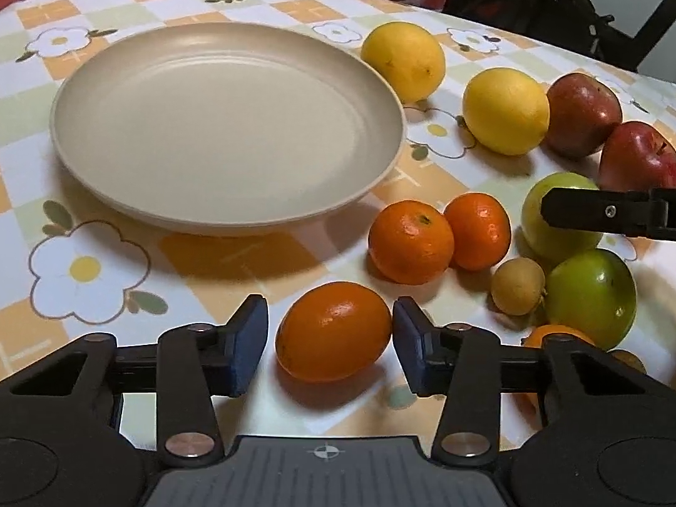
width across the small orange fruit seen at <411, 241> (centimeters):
3.7
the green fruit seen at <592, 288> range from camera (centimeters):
17.4
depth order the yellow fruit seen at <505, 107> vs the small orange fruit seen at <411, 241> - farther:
yellow fruit
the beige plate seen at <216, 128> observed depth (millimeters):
260
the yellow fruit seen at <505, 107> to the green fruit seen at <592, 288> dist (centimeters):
13.6
